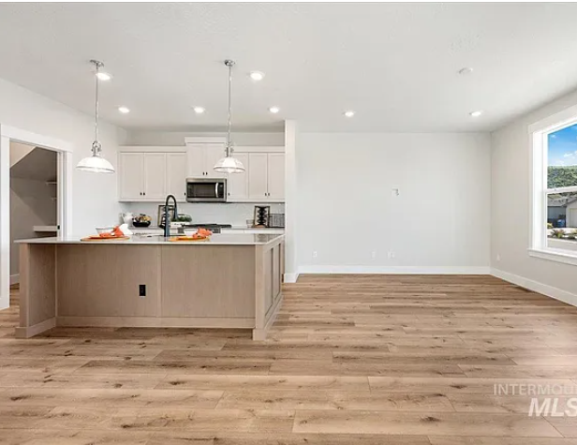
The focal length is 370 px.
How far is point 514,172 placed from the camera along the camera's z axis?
5.88 m

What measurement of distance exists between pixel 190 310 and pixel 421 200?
16.1 feet

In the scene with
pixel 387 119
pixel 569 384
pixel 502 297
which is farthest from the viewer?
pixel 387 119

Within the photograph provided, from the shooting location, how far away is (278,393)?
224cm

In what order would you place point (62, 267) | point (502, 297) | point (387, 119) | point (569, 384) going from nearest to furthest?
point (569, 384) < point (62, 267) < point (502, 297) < point (387, 119)

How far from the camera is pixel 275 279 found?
4.17 meters

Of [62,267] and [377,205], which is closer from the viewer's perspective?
[62,267]

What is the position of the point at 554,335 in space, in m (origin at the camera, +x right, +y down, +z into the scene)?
(2.39, 1.01, 3.30)

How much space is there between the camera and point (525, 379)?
2418mm

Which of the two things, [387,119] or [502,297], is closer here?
[502,297]

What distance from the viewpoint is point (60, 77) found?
410 centimetres

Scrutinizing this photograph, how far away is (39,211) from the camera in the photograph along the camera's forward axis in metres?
6.41

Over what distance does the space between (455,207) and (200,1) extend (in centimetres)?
574

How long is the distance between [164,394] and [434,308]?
319 cm

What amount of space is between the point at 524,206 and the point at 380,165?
239cm

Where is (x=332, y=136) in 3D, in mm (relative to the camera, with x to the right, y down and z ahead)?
(829, -1606, 6867)

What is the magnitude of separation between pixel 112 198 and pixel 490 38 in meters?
5.92

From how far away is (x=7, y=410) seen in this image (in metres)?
2.04

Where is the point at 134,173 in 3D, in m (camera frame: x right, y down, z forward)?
(-2.75, -0.87, 6.58)

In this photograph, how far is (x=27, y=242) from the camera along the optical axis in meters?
3.27

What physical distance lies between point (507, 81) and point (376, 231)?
133 inches

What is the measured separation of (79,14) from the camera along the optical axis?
279 centimetres

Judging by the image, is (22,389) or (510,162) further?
(510,162)
